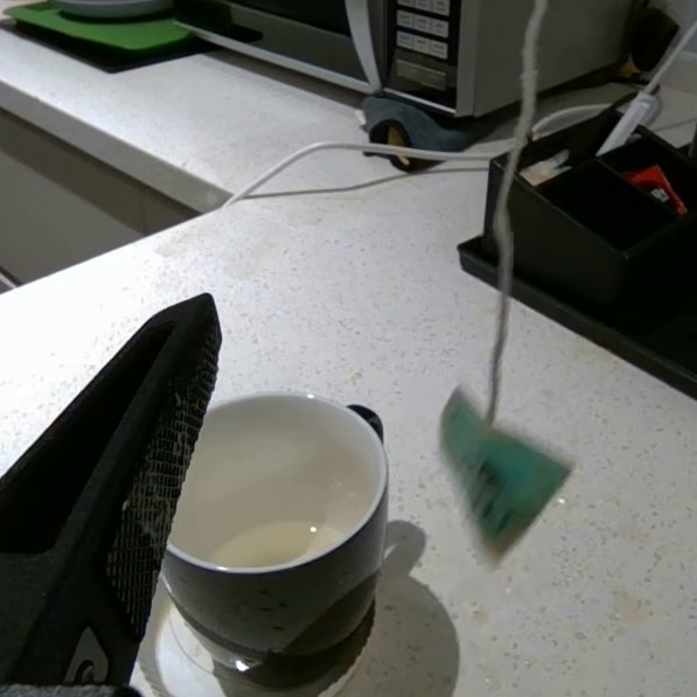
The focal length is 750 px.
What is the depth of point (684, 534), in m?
0.384
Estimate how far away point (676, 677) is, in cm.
32.2
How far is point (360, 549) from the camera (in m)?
0.264
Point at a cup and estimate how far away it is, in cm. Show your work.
Position in the image: (280, 515)
Edges: (249, 679), (306, 395)
Size in the image = √((306 − 249)² + (679 − 395)²) = 290 px
Actual size ≈ 11.3 cm
Distance from the camera = focal length × actual size ÷ size in the image = 750 × 11.3 ÷ 290 = 29.2 cm
